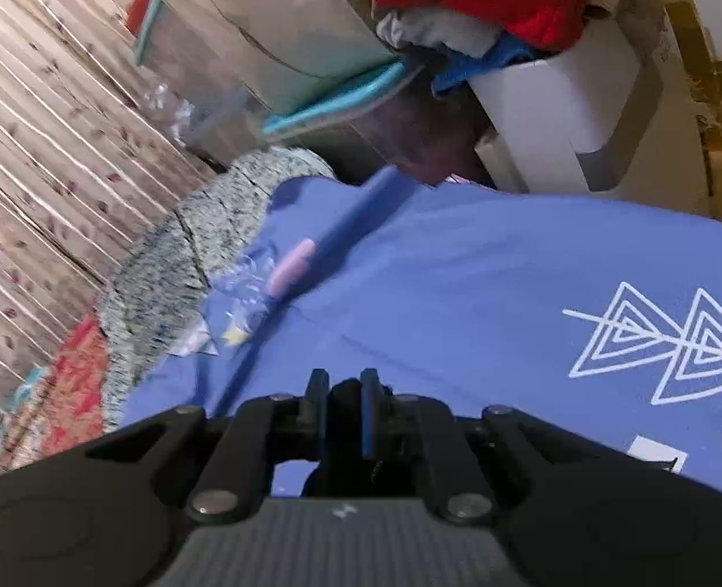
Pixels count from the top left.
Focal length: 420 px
Tell me which of the point at (187, 40) and the point at (61, 158) sits nearer to the lens.
Answer:
point at (187, 40)
closest to cam between the point at (112, 127) and the point at (177, 57)?
Answer:
point at (177, 57)
Say how far the point at (112, 127) is from the point at (503, 447). Give it in millimetres.
Answer:
1363
Please tell me whether the point at (569, 165) or the point at (503, 447) is farther from the camera.
Answer:
point at (569, 165)
